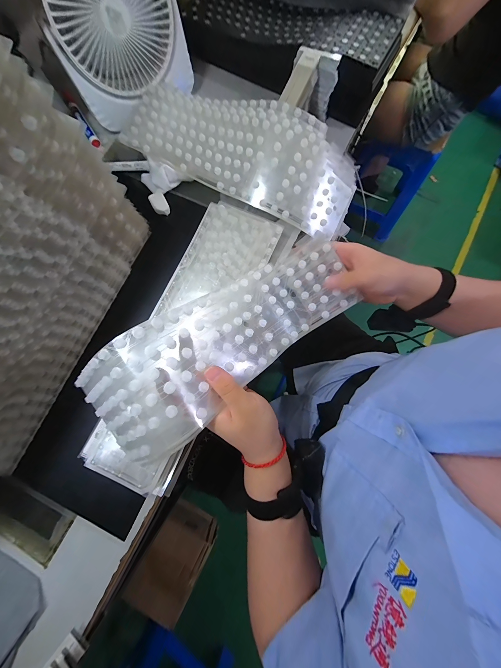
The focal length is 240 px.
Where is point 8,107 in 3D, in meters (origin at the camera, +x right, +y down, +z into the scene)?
(-0.190, -0.178, 0.188)

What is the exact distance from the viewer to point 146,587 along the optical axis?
826 millimetres

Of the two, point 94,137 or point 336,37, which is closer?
point 336,37

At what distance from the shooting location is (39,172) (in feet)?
0.718

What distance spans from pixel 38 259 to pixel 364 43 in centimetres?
56.6

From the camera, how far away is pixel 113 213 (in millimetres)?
331

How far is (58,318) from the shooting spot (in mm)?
304

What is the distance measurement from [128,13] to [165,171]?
0.200 meters

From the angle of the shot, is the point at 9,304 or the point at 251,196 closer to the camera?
the point at 9,304

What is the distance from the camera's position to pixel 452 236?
4.892 ft

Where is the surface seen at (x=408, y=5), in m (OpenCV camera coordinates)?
(0.279, -0.579, 0.423)

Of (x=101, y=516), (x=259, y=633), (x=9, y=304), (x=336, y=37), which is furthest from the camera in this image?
(x=336, y=37)

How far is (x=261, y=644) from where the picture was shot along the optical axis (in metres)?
0.264

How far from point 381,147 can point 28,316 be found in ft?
4.287

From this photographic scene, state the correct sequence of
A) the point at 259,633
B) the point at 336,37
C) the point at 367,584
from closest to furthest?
the point at 367,584 < the point at 259,633 < the point at 336,37

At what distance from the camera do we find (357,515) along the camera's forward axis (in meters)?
0.216

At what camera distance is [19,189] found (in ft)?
0.674

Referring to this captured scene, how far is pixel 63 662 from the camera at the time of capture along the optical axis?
254mm

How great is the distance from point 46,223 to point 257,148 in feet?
0.970

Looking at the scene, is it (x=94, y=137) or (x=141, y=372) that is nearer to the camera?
(x=141, y=372)

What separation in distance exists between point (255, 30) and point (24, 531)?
33.66 inches

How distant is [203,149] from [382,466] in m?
0.501

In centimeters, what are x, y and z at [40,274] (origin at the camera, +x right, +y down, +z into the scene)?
(-22.4, -6.4, 25.5)
